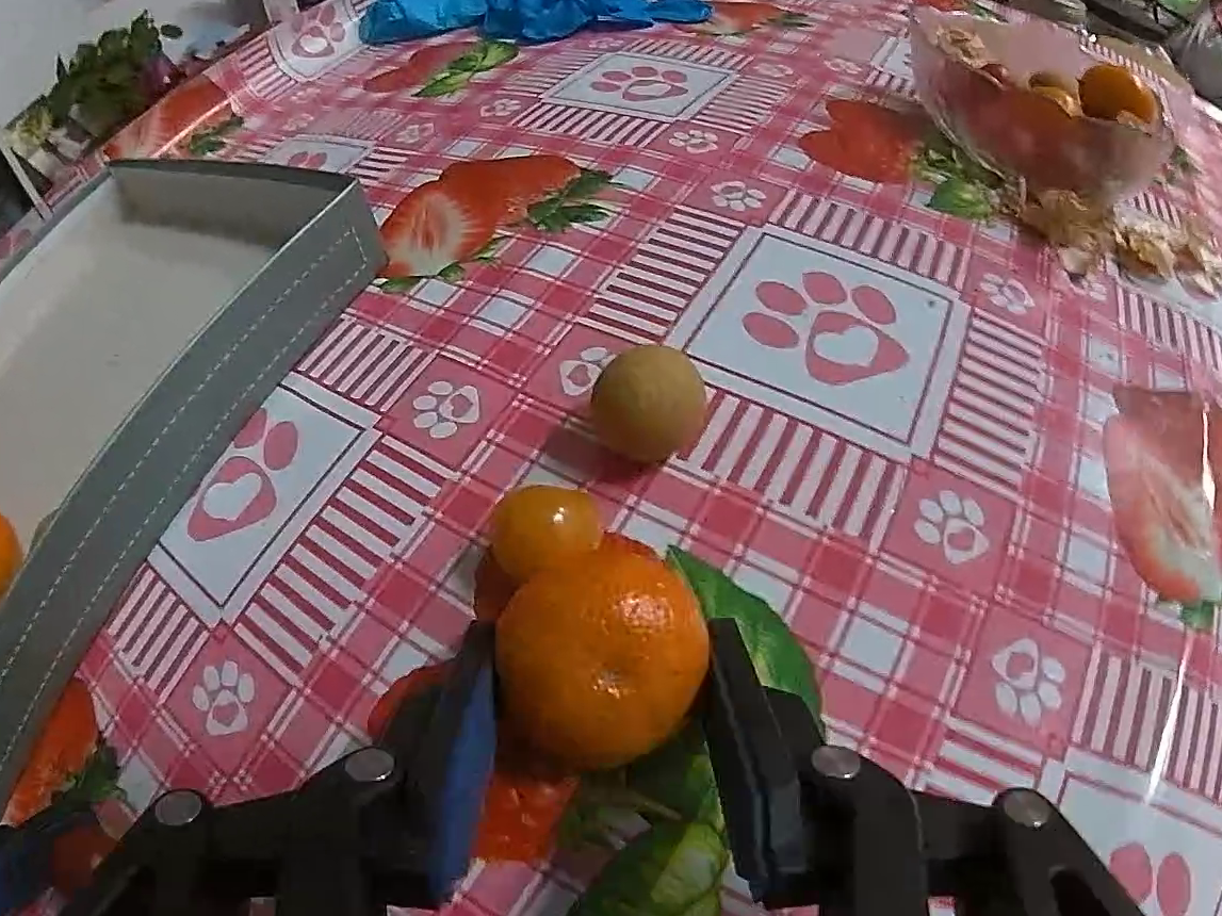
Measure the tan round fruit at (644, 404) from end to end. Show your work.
True span: about 2.6 cm
Endpoints: (598, 434), (696, 373)
Span in the image = sqrt((696 - 598)^2 + (434 - 373)^2) = 115 px
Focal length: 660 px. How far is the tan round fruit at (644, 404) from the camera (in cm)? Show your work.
Depth = focal length * true span / span in the image = 660 * 2.6 / 115 = 14.9 cm
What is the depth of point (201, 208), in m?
0.23
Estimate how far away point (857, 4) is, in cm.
33.7
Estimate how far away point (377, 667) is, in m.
0.14
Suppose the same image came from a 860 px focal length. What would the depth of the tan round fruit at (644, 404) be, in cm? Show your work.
Depth = focal length * true span / span in the image = 860 * 2.6 / 115 = 19.4 cm
